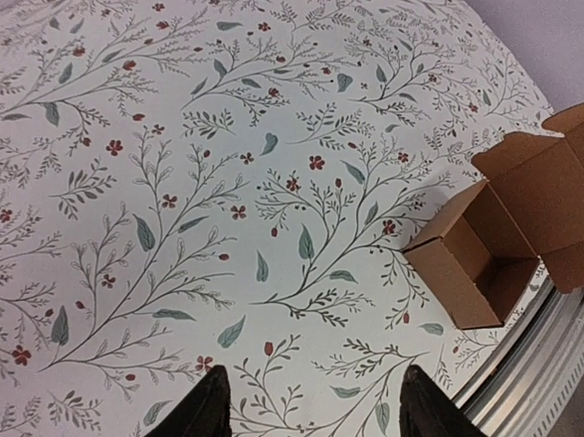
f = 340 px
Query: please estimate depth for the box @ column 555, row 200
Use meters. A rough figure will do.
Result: 0.26 metres
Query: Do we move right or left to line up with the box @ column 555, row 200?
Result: right
